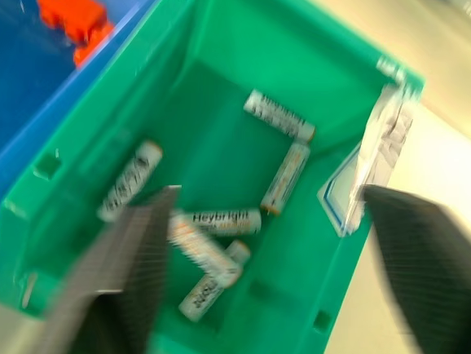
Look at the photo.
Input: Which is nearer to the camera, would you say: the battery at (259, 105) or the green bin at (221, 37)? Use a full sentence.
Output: Comparing the battery at (259, 105) with the green bin at (221, 37), the nearer to the camera is the green bin.
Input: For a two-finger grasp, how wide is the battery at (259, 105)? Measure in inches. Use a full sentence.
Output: A grasp on the battery at (259, 105) requires a jaw opening of about 0.6 in.
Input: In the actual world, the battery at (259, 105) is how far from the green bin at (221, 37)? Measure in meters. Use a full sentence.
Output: The actual distance between the battery at (259, 105) and the green bin at (221, 37) is close to 0.055 m.
